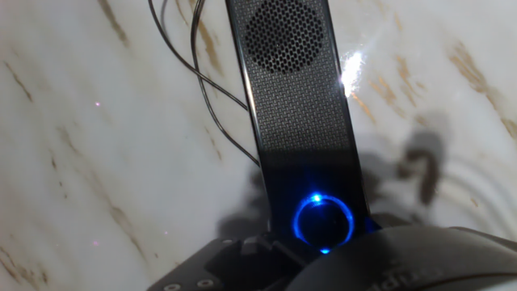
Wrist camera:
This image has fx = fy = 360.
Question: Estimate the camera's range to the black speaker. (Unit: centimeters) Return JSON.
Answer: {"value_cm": 21.7}

